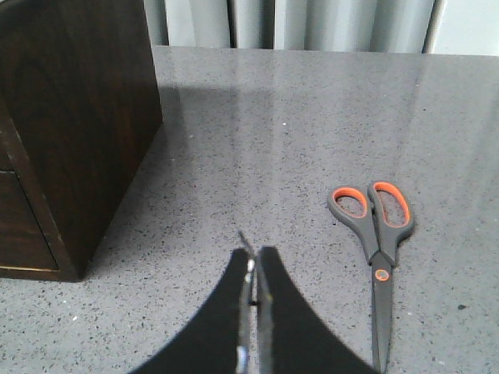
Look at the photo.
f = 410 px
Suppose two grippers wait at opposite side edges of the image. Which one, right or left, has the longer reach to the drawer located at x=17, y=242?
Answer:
Right
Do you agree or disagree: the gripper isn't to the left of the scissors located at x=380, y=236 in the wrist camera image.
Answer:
Disagree
